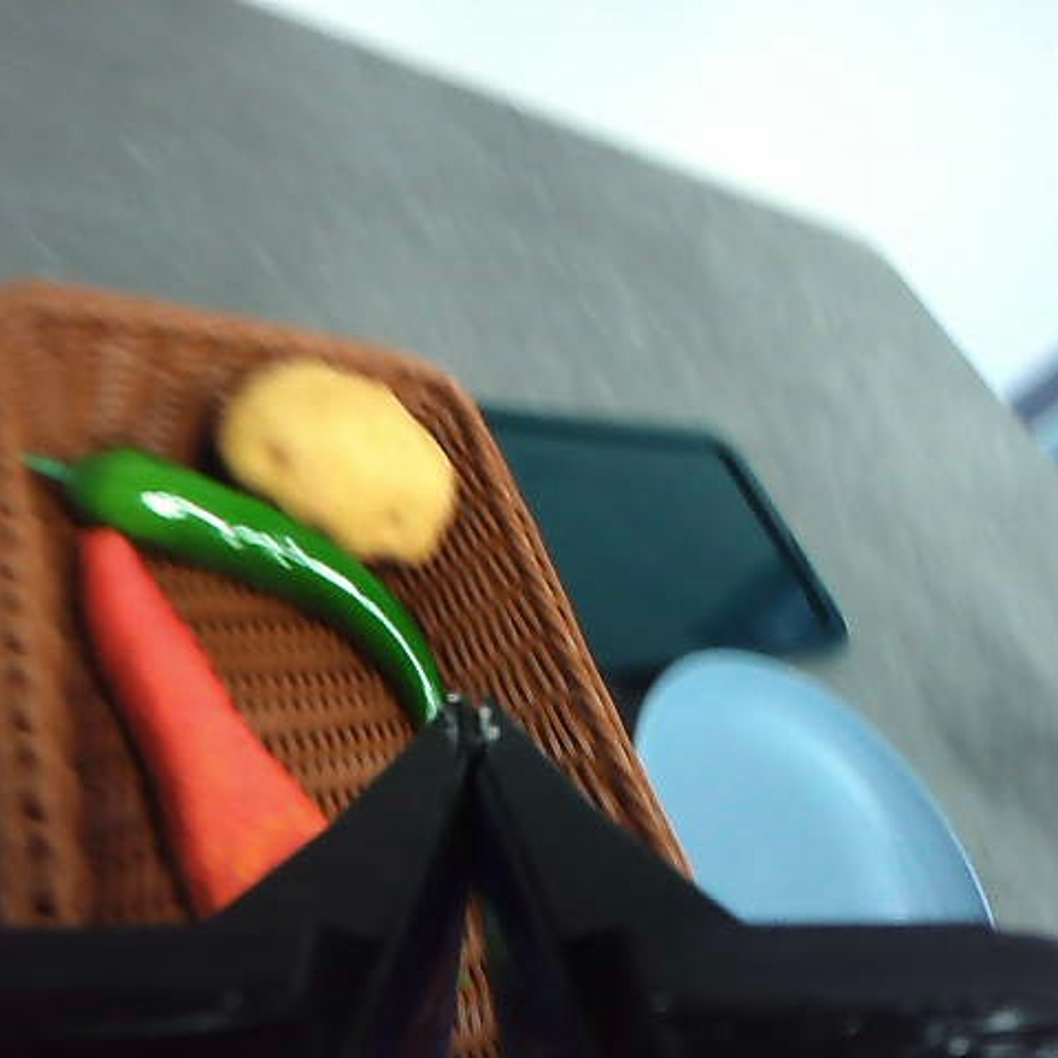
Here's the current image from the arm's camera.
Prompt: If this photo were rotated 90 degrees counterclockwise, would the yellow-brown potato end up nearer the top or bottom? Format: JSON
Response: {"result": "bottom"}

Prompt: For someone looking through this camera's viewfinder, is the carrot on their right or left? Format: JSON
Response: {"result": "left"}

